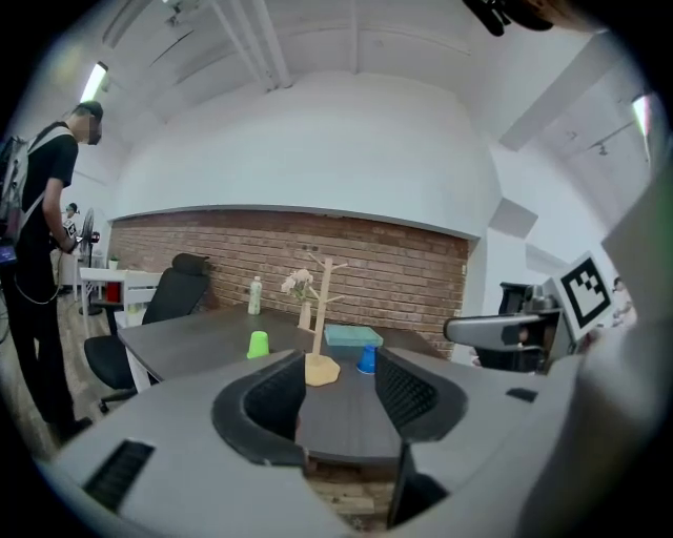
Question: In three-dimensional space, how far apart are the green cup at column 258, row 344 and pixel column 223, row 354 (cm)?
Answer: 12.7 cm

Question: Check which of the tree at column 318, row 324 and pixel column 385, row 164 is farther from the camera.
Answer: pixel column 385, row 164

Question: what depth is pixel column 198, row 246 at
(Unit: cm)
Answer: 110.2 cm

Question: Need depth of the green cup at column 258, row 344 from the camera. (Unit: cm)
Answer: 42.8 cm

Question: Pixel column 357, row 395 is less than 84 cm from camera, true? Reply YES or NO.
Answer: YES

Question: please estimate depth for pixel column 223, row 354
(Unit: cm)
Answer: 39.9 cm

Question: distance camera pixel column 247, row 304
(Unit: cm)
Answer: 101.6 cm

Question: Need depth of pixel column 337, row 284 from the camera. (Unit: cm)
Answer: 100.2 cm

